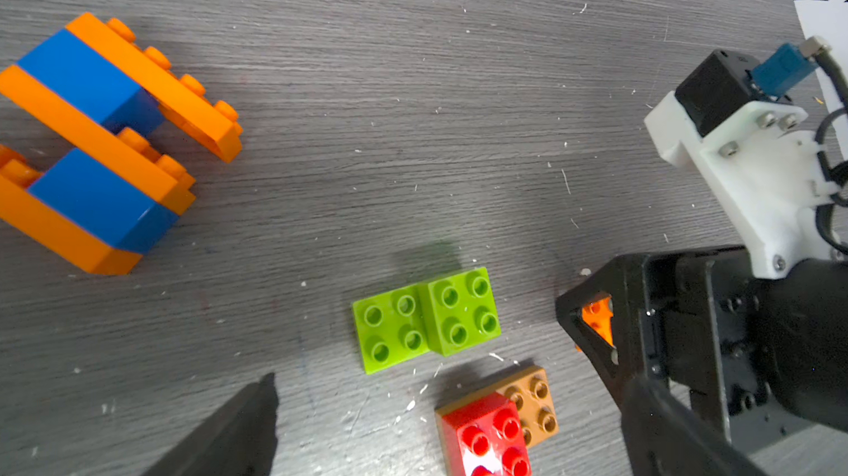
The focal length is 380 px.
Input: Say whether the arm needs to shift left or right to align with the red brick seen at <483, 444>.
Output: Right
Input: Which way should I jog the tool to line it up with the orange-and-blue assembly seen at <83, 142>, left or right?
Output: Left
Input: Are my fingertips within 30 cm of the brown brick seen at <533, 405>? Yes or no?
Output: Yes
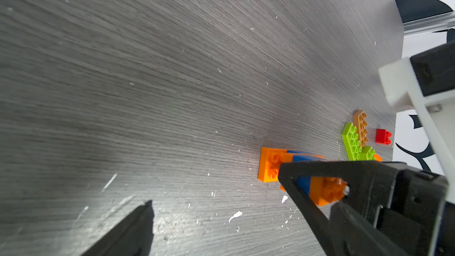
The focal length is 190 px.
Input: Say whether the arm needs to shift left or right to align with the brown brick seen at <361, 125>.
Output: Right
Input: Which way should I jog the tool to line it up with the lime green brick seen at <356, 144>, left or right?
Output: Right
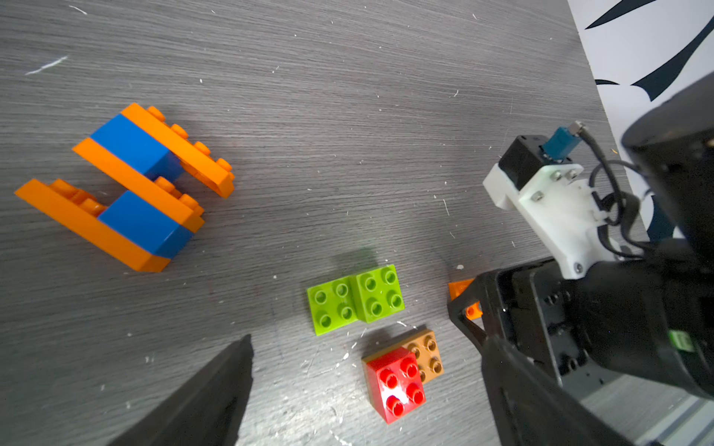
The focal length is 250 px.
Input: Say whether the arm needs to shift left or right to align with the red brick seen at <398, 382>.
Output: Right
